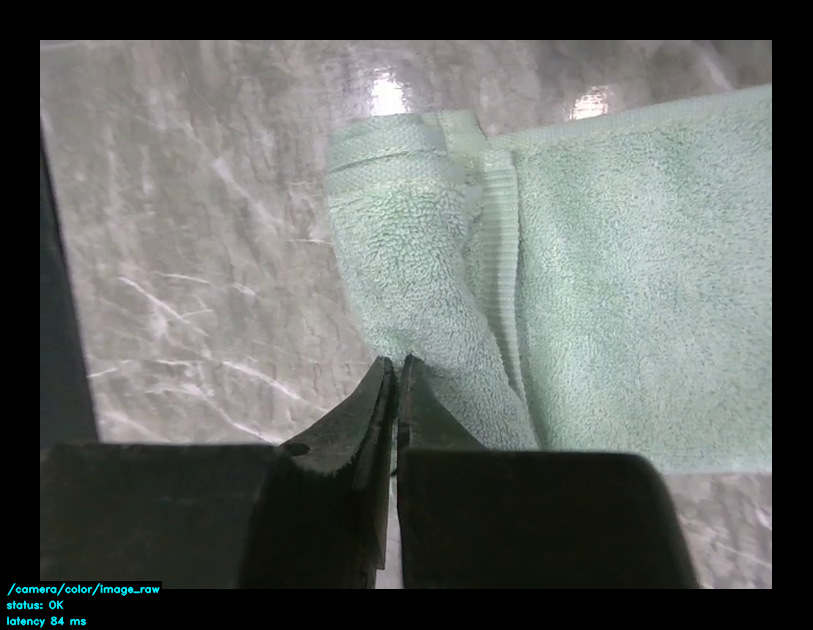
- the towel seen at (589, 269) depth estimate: 16 centimetres.
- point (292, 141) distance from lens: 18 centimetres.
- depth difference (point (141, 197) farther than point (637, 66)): 5 centimetres.
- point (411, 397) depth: 11 centimetres.
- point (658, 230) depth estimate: 15 centimetres.
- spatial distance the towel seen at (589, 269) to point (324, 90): 12 centimetres.
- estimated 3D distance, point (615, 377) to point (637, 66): 11 centimetres.
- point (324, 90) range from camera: 17 centimetres.
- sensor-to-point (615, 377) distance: 16 centimetres.
